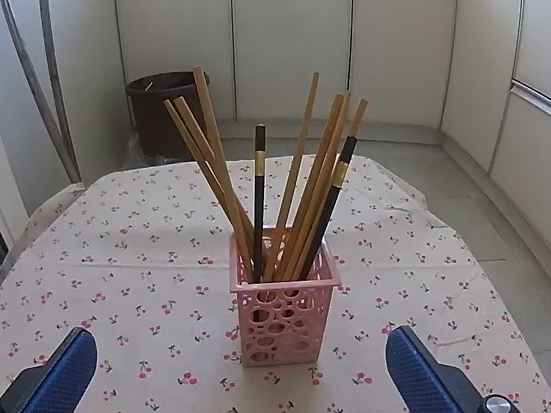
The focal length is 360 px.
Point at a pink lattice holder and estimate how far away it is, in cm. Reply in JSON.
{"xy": [283, 318], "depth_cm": 26.0}
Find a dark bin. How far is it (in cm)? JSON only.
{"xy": [160, 139], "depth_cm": 102.2}
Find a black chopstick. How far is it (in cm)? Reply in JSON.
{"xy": [338, 178], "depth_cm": 26.7}
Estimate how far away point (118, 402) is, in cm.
26.8
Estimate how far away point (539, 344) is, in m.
0.538
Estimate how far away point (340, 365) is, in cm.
29.4
